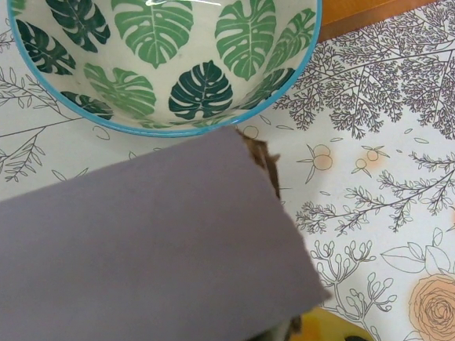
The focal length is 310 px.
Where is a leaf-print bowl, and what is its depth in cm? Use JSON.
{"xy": [165, 68], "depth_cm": 16.3}
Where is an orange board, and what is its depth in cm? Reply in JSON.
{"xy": [344, 16], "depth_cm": 17.1}
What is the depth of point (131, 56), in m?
0.161
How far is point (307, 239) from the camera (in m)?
0.165
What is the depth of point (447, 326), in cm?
16.5
